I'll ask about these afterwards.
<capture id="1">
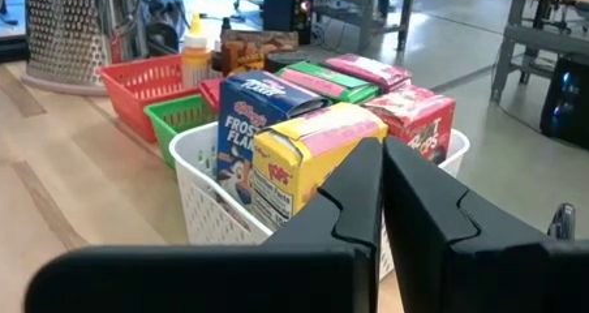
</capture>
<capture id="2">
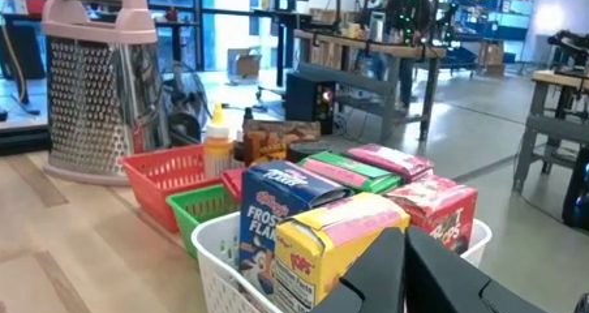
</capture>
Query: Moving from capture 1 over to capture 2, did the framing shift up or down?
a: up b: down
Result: a
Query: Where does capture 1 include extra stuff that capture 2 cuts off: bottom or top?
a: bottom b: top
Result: a
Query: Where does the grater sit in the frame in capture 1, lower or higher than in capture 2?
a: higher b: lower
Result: a
